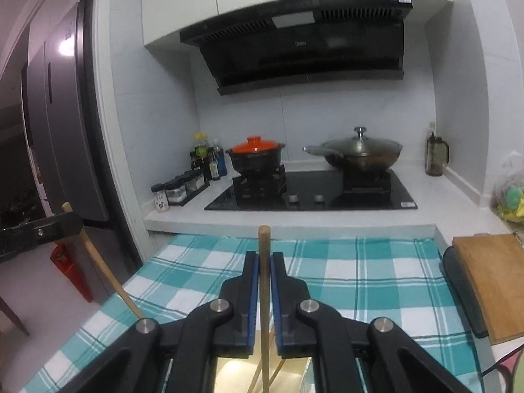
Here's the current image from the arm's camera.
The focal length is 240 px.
In this wrist-camera shot, is the red-lidded pot at [257, 156] to the right or the left of the wok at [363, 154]? Answer in JSON.
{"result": "left"}
Does the red-lidded pot at [257, 156] measure wider than 40 cm? Answer in JSON.
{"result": false}
